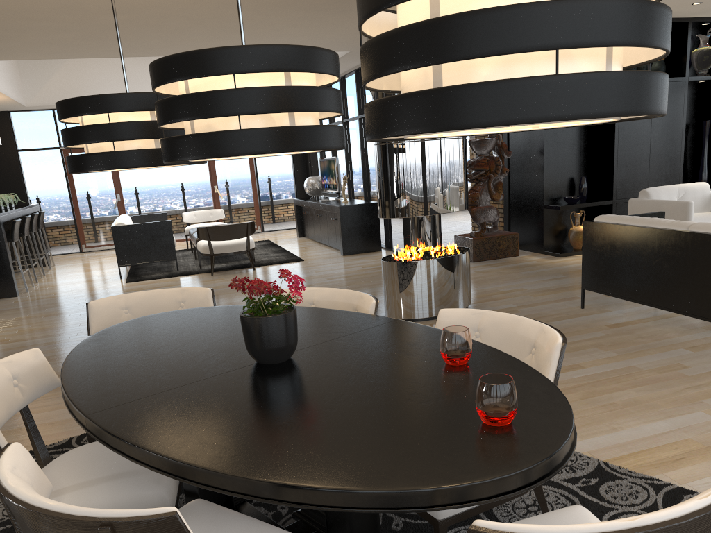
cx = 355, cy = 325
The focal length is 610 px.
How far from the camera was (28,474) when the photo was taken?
1384 mm

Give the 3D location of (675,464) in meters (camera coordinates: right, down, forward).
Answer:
(1.39, 0.61, 2.66)

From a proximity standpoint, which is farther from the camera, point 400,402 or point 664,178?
point 664,178

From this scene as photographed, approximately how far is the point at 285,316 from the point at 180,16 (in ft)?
15.4

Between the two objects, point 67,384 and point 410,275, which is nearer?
point 67,384

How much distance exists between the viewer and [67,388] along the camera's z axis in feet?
6.25

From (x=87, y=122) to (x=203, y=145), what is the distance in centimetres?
100

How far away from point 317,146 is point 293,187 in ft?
39.6

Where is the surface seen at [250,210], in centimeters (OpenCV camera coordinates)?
(-225, -245, 1311)

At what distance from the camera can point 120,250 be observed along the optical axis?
28.2 ft

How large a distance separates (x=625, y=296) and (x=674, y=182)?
4.17 metres

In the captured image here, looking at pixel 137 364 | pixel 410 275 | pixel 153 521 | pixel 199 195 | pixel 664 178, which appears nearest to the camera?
pixel 153 521

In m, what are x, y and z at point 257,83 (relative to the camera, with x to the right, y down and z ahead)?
(-0.26, -0.63, 1.60)

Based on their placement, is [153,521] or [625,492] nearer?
[153,521]

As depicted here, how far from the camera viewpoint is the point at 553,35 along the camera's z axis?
2.85 ft

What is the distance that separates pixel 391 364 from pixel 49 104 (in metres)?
11.5

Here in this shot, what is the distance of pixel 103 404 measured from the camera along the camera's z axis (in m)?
1.74

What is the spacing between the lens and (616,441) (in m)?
2.91

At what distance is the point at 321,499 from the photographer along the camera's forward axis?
121 centimetres

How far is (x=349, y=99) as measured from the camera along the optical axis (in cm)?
1022

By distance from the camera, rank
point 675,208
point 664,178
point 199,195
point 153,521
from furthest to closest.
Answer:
point 199,195
point 664,178
point 675,208
point 153,521

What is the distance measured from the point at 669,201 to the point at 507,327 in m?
4.87

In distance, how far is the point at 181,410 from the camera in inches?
65.1
